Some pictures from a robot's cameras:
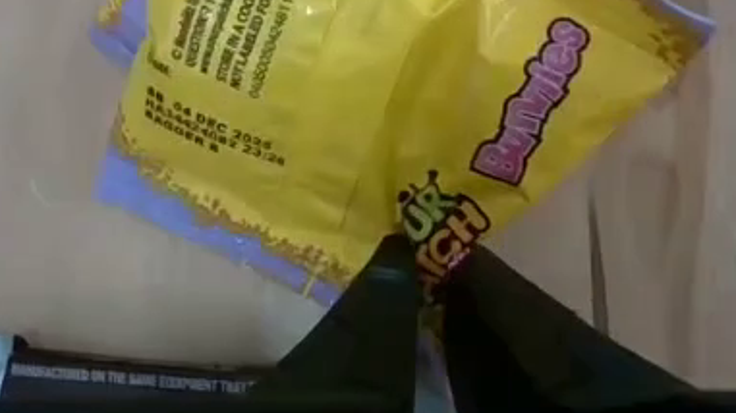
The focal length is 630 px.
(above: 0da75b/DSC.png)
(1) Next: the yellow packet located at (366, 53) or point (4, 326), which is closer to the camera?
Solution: the yellow packet located at (366, 53)
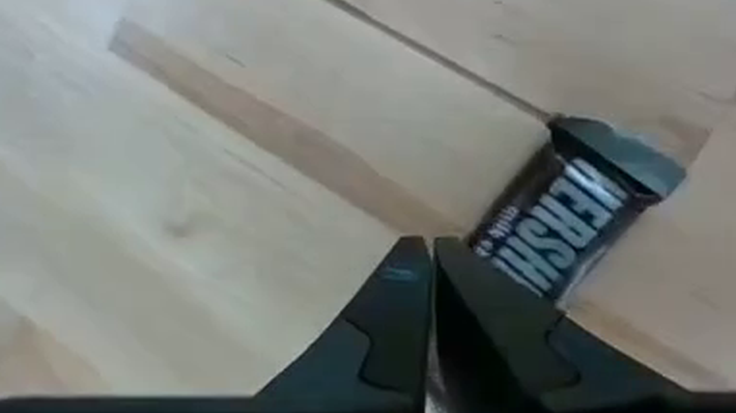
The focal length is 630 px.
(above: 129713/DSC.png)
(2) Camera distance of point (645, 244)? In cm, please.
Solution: approx. 15.2 cm
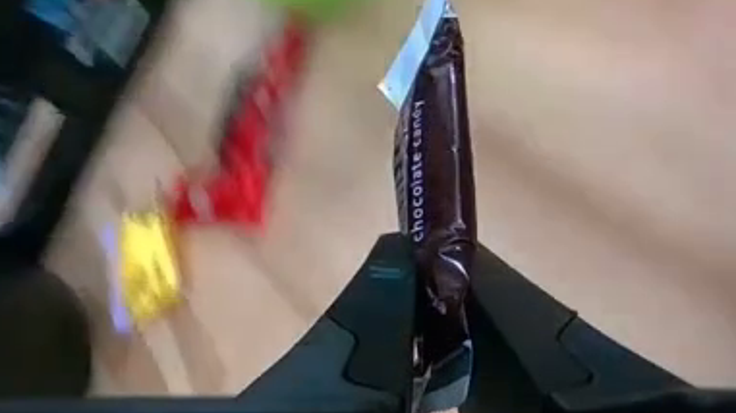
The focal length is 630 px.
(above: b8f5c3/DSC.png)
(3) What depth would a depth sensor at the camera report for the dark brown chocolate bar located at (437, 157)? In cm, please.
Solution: approx. 10.9 cm
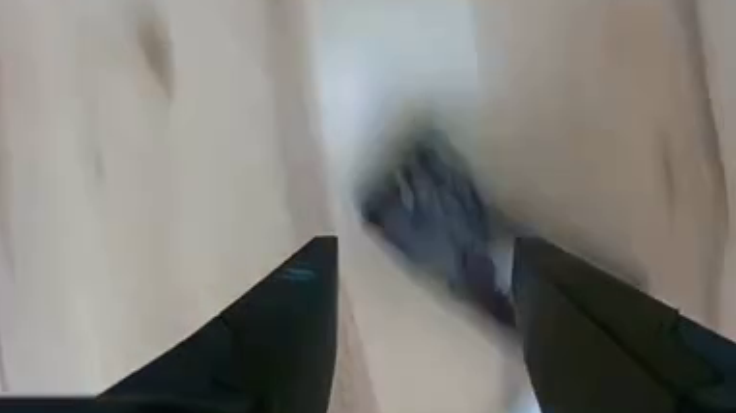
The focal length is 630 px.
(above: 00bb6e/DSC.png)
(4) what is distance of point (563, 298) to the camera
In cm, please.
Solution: approx. 8.7 cm
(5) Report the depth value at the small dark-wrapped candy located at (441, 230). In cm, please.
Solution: approx. 17.5 cm
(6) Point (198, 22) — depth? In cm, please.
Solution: approx. 17.7 cm
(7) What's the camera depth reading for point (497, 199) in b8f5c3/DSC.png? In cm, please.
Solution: approx. 25.1 cm
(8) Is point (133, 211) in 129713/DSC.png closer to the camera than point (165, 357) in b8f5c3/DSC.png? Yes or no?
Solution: yes
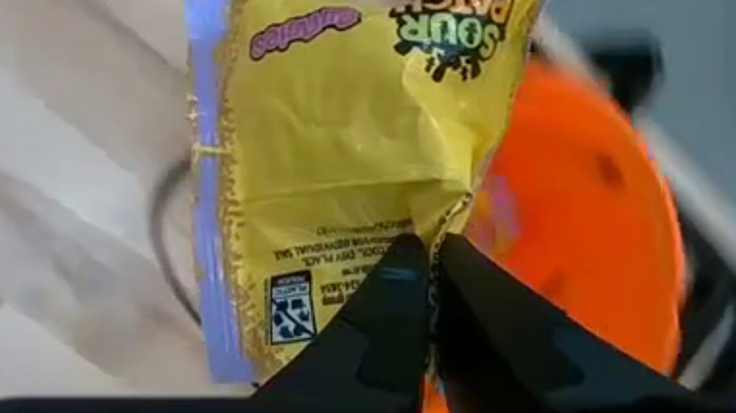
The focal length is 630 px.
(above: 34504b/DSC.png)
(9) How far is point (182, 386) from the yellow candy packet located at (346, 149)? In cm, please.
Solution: approx. 27.9 cm
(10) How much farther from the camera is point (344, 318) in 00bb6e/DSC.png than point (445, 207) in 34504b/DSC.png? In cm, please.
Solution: 8.0 cm
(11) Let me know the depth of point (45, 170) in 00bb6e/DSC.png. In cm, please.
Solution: approx. 20.2 cm
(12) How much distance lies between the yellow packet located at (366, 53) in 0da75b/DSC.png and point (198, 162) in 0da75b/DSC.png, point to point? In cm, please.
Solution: approx. 3.6 cm
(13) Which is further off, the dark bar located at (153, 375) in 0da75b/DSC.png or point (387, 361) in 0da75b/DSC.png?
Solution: the dark bar located at (153, 375) in 0da75b/DSC.png
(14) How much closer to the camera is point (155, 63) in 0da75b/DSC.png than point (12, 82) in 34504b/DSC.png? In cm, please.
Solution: 20.8 cm
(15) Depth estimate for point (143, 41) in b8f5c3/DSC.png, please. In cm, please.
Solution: approx. 51.4 cm
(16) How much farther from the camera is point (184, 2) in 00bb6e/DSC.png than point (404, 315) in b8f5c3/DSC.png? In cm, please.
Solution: 10.0 cm
